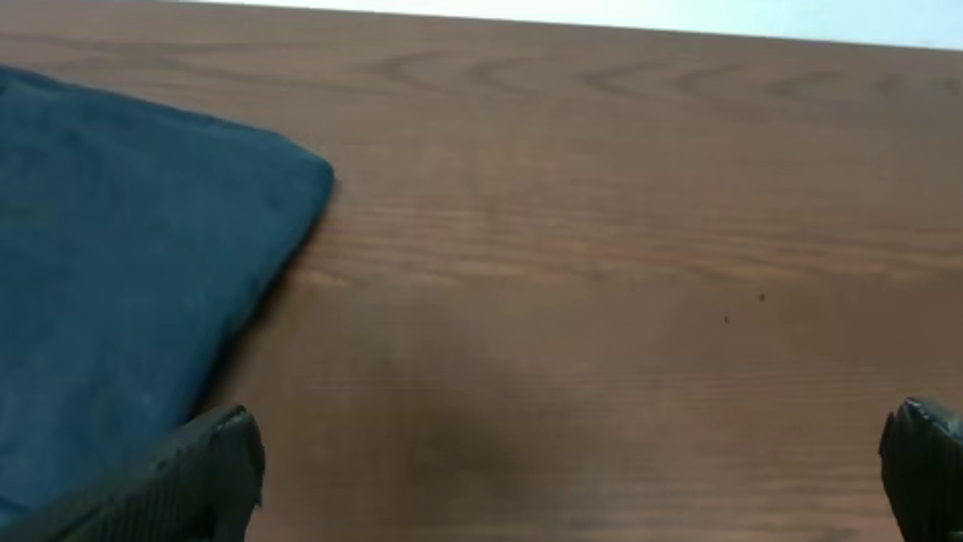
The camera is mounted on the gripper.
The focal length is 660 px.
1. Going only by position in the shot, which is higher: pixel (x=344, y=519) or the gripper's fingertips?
the gripper's fingertips
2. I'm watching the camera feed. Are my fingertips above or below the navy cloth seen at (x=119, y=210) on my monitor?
below
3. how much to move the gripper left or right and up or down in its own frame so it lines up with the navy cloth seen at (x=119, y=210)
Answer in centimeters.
25.2cm to the left, 9.1cm down
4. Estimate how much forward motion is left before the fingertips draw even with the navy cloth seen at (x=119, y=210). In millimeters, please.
252mm
